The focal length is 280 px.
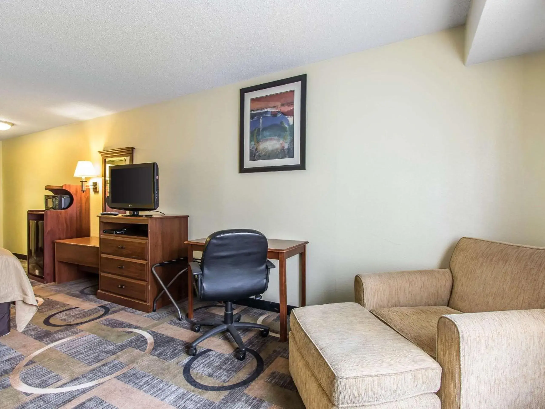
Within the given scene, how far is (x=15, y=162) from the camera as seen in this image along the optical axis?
536 centimetres

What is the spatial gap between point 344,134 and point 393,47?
0.77 meters

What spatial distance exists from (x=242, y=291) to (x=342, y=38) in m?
2.10

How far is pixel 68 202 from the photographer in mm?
4016

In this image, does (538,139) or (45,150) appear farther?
(45,150)

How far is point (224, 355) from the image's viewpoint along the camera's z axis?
1.99 meters

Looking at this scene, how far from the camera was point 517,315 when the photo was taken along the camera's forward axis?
3.82 ft

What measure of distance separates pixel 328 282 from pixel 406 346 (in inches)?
51.9

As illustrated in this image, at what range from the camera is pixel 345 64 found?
8.18 ft

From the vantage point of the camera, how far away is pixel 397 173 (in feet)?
7.56

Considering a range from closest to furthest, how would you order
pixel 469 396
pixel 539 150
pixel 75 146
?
pixel 469 396 → pixel 539 150 → pixel 75 146

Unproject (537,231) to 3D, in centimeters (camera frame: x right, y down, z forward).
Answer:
(178, 18, 193)

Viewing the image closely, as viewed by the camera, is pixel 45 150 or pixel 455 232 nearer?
pixel 455 232

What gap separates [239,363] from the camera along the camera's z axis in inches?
74.6

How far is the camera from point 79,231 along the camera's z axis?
4.18 metres

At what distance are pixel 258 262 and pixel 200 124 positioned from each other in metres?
1.98

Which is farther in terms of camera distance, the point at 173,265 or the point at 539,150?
the point at 173,265

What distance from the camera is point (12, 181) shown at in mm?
5428

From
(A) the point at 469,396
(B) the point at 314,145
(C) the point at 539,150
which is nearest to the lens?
(A) the point at 469,396

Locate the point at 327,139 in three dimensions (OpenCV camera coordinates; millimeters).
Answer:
(500, -588, 2555)

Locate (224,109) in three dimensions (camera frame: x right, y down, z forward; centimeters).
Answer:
(-54, -105, 311)

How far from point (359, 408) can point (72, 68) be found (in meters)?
3.42

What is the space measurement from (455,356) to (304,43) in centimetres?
229
